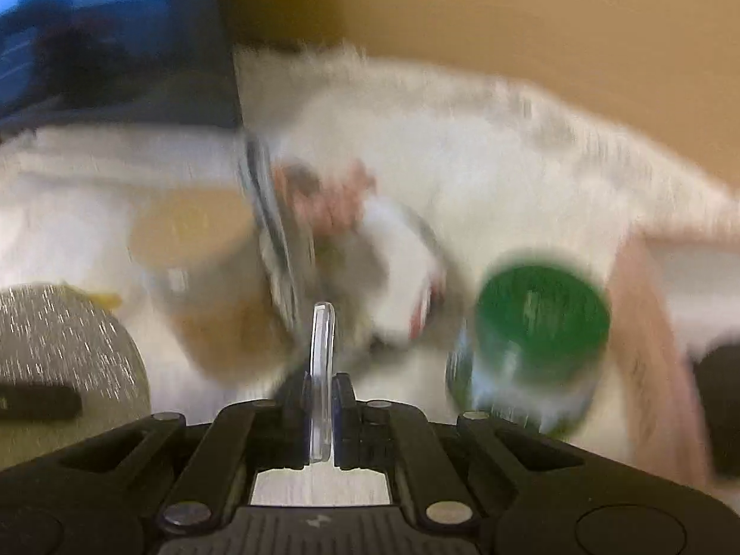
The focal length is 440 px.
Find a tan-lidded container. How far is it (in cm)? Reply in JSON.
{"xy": [195, 239], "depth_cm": 22.3}
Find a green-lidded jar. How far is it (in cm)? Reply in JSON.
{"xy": [526, 357], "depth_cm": 17.4}
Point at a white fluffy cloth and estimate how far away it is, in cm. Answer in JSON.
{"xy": [506, 171], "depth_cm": 30.5}
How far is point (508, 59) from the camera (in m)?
0.31
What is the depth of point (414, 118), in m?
0.33
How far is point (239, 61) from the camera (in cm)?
38.8
